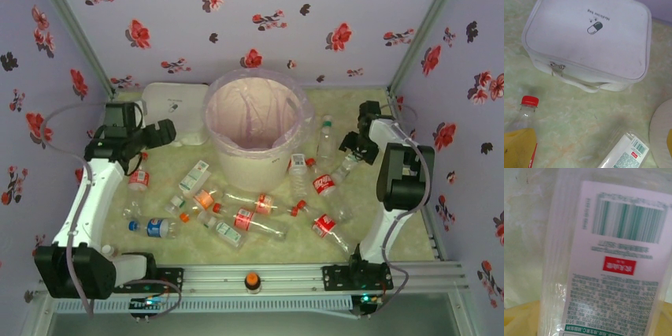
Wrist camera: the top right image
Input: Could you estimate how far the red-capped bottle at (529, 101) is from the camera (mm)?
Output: 259
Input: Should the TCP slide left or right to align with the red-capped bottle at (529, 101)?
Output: left
